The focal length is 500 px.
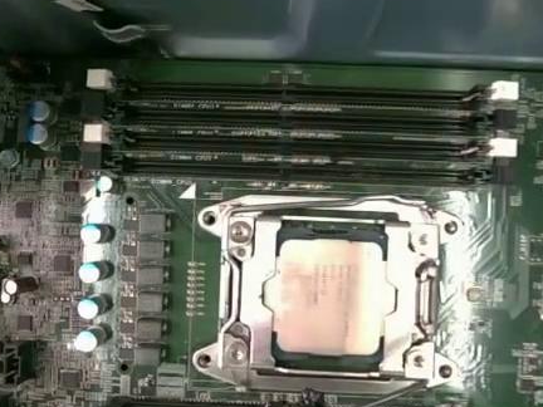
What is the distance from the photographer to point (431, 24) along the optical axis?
0.169 meters

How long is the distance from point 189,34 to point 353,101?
0.067m

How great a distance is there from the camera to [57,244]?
198 mm

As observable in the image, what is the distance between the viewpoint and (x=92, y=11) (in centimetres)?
16.6

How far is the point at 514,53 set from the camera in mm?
191

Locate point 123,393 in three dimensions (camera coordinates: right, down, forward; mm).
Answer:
(-60, 77, 195)

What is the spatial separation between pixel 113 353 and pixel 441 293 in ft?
0.437

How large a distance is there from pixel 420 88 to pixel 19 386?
7.89 inches

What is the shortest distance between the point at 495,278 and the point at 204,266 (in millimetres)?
116

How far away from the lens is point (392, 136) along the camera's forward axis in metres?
0.199

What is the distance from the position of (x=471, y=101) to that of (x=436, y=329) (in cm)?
9.0

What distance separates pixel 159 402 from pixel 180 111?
0.378 feet

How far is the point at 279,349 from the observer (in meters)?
0.192

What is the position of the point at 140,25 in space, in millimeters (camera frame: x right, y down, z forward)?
(-47, -64, 180)

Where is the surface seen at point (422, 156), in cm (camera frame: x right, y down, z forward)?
(5.9, -1.8, 19.7)

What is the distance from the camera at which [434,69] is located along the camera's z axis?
201 millimetres

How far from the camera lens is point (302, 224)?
0.638 ft

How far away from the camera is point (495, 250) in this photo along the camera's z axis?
0.198 meters
